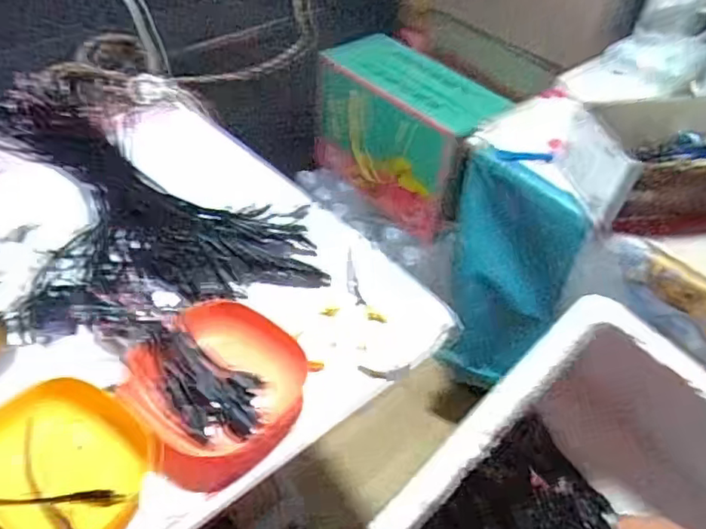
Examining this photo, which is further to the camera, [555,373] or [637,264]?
[637,264]

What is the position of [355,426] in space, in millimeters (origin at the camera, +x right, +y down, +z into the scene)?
(5, 292, 1072)

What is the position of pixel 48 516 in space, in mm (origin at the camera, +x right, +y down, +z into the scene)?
(-221, 183, 433)

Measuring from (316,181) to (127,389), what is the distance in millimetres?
747

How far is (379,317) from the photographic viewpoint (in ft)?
1.904

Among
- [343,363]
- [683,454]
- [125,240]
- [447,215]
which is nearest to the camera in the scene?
[343,363]

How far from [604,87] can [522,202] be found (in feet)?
0.837

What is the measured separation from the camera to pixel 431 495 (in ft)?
1.796

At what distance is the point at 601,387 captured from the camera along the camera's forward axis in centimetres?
82.4

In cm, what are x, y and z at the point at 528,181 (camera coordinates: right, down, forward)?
(21.9, -10.4, 74.5)

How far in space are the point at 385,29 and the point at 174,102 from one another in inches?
20.31

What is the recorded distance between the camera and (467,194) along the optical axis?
827mm

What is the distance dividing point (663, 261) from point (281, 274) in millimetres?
420

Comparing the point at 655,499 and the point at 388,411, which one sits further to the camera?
the point at 388,411

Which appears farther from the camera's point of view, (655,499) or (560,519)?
(655,499)

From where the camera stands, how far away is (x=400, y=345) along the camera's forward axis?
22.21 inches

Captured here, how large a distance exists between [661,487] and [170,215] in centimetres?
70.9

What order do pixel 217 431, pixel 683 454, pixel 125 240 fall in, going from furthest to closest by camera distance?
1. pixel 683 454
2. pixel 125 240
3. pixel 217 431

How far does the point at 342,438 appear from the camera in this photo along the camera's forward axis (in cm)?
106.9

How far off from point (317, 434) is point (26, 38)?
62.4 cm

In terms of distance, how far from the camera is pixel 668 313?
0.679 m

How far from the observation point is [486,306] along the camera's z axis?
883mm

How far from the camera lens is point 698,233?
0.715m
